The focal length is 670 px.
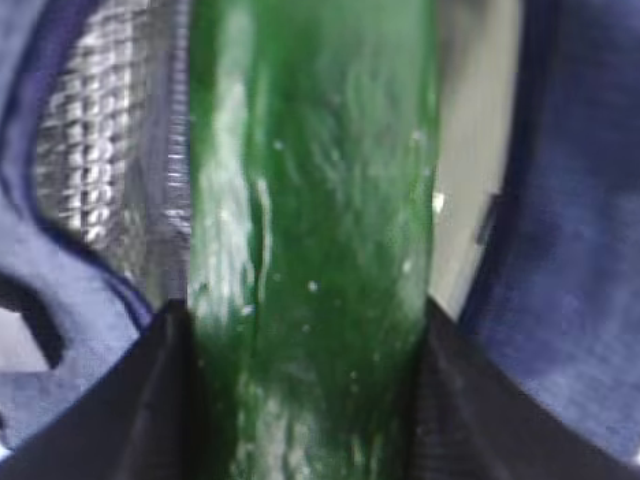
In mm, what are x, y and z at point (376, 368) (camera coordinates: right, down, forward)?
(8, 17, 92)

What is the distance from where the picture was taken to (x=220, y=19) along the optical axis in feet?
0.26

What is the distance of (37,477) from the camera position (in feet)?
0.23

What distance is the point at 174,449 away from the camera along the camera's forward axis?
9.5 cm

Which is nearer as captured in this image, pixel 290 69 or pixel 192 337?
pixel 290 69

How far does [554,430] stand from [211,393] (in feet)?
0.15

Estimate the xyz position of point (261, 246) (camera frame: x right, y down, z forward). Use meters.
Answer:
(-0.007, 0.001, 0.084)

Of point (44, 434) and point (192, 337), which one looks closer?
point (44, 434)

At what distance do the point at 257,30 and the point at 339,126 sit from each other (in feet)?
0.05

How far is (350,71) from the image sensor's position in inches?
3.15

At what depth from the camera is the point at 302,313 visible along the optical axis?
0.09 metres

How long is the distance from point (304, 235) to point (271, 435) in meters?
0.03

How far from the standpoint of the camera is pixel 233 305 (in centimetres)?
8.8

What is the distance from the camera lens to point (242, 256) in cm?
8.5

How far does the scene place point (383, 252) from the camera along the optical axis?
0.288ft

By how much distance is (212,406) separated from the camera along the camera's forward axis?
0.312 feet

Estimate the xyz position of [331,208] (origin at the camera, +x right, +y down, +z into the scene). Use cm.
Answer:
(0.1, -0.4, 8.4)
